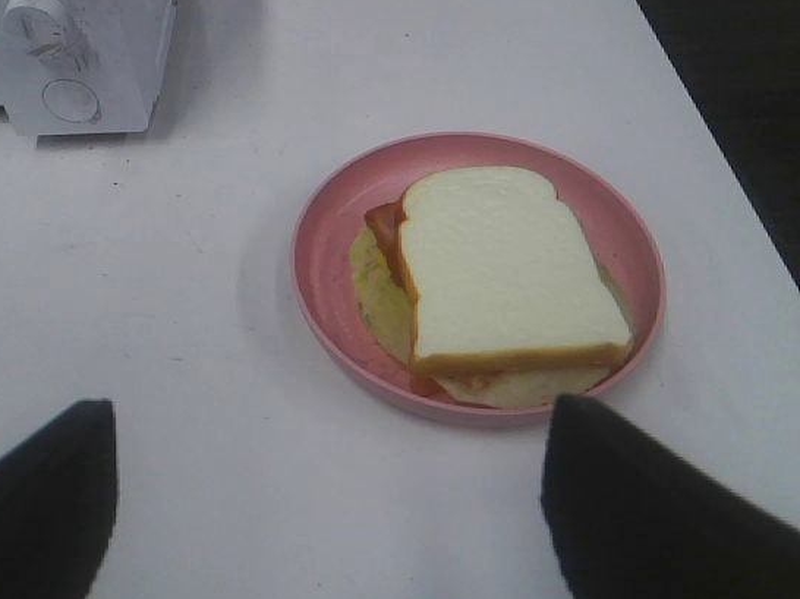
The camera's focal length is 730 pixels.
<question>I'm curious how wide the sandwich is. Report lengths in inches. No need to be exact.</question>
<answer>5</answer>
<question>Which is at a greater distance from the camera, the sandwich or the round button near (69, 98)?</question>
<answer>round button</answer>
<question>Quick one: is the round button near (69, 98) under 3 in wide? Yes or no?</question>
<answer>yes</answer>
